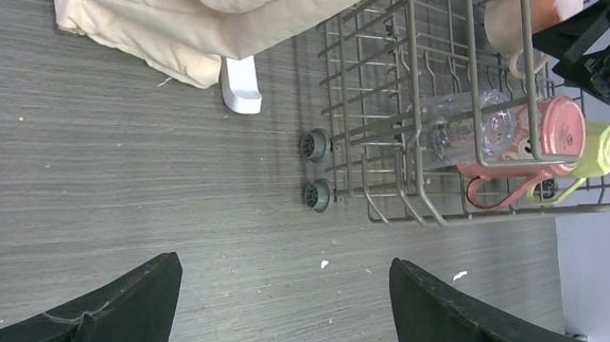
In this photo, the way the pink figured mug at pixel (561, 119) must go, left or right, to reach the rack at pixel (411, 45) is left.
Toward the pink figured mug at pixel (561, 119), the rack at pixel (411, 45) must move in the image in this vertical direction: down.
